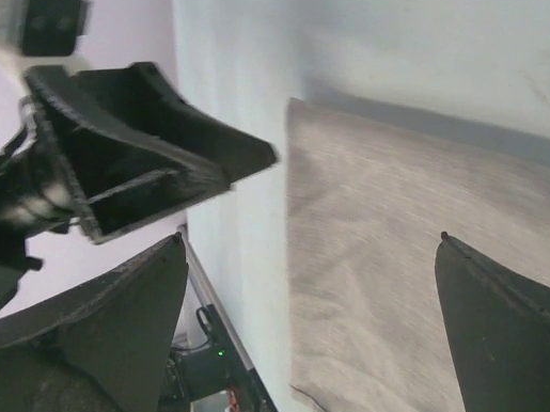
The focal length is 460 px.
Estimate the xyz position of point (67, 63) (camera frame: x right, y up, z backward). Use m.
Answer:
(-0.127, 0.088, -0.292)

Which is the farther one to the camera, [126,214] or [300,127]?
[300,127]

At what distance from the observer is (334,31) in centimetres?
27.7

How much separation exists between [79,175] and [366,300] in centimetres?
18.4

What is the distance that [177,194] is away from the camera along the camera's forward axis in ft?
0.814

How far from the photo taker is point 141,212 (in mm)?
257

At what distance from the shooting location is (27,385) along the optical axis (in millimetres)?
69

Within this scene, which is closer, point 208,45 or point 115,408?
point 115,408

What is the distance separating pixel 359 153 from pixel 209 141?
0.310ft

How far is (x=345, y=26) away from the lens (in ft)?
0.868

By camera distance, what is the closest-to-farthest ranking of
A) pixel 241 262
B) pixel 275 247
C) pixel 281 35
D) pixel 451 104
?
pixel 451 104
pixel 281 35
pixel 275 247
pixel 241 262

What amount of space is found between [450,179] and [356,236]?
9.6 centimetres

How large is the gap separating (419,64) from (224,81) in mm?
309

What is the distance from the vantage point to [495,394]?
0.098 metres

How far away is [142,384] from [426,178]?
0.526 feet

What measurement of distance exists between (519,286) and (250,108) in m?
0.363

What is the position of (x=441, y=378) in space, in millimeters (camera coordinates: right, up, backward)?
(88, -91, -238)

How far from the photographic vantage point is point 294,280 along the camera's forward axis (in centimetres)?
37.6

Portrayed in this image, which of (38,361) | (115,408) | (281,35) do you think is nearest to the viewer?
(38,361)

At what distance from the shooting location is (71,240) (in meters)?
0.827

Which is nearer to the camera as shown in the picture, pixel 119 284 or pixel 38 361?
pixel 38 361

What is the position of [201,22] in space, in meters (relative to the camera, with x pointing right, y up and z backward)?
(-0.084, 0.211, -0.531)

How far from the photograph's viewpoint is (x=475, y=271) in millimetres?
108
